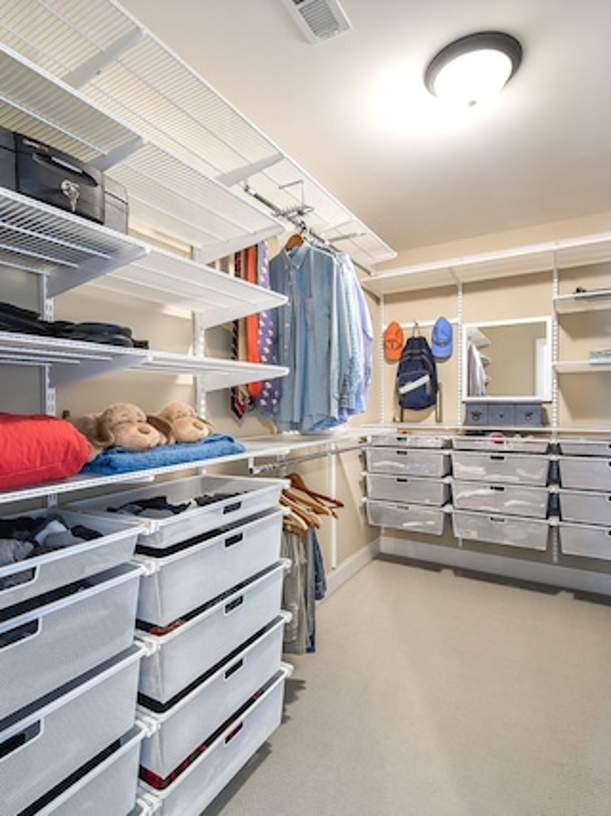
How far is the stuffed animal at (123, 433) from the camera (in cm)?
132.0
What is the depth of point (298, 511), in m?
1.91
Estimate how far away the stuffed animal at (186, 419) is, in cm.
146.9
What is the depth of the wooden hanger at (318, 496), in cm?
227.7
